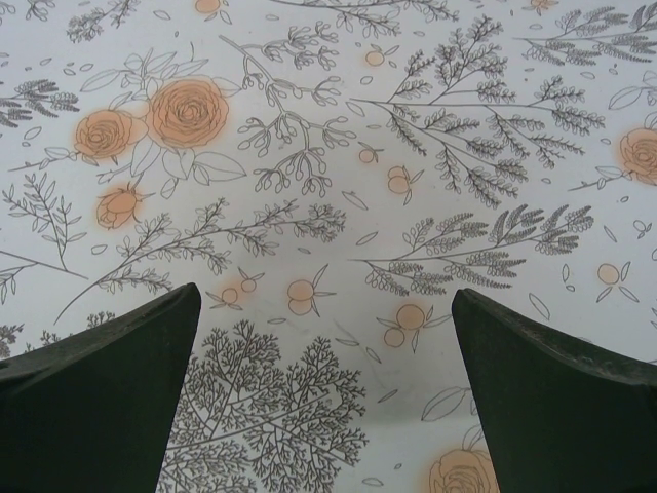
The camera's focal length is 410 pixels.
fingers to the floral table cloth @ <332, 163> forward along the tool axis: 69 millimeters.
